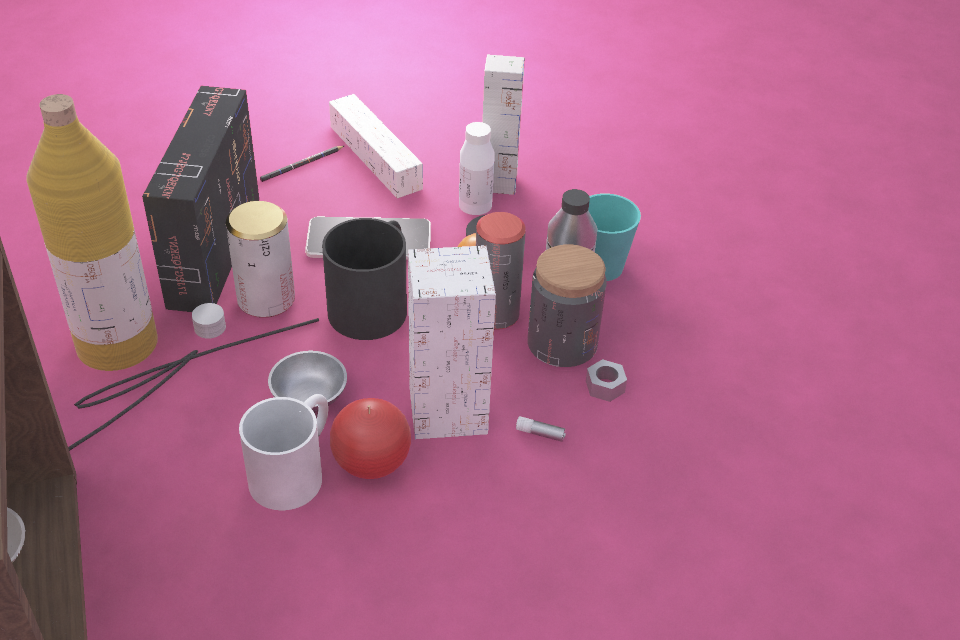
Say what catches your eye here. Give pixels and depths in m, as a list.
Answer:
- battery (540,429): 1.215 m
- cup (614,220): 1.407 m

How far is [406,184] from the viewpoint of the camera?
1500 millimetres

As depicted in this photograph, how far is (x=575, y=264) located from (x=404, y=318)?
0.218 meters

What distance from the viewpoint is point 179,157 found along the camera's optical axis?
1282mm

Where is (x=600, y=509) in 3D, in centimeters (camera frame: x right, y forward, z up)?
(11.8, 115.9, -18.6)

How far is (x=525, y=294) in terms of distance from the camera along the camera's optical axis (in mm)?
1383

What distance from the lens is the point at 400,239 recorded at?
130.0 centimetres

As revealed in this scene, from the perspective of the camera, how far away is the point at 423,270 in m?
1.108

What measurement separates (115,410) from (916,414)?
0.849 m

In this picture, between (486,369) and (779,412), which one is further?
(779,412)

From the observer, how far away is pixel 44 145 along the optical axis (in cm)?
110.3

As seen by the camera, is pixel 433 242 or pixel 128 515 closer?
pixel 128 515

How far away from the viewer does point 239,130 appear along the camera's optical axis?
4.504 ft

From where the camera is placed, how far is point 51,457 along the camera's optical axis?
112.5cm

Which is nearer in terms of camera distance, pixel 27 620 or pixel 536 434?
pixel 27 620

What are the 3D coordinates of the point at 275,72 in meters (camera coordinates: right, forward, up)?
(-0.297, 1.712, 0.359)

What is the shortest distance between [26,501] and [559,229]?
61.3 centimetres

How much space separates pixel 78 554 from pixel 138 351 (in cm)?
26.2
